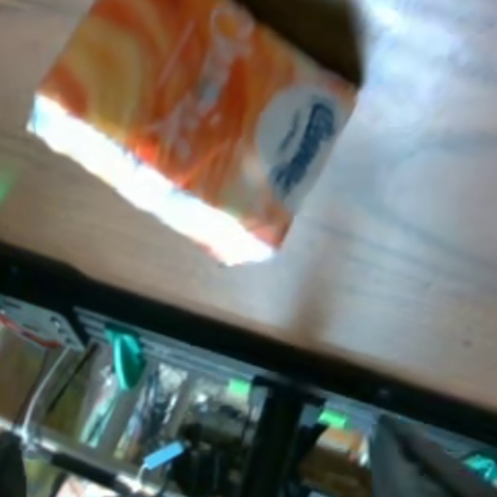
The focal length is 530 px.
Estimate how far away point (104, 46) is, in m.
0.113
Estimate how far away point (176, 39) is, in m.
0.118
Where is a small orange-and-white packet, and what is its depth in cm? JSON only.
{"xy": [190, 119], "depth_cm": 11.7}
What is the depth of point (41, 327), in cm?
38.8
